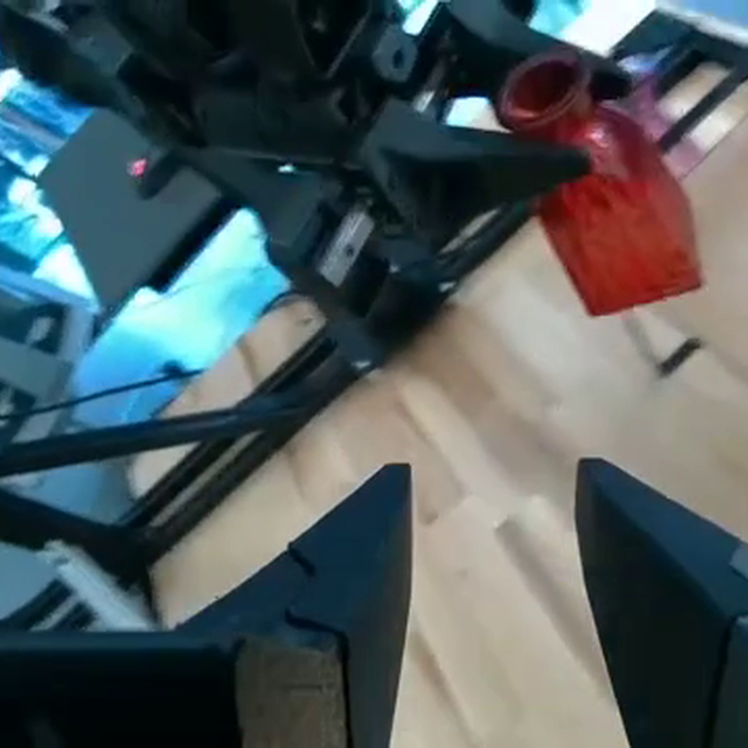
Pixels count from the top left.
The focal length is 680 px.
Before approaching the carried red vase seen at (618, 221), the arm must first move 60 millimetres to the right and 20 millimetres up.
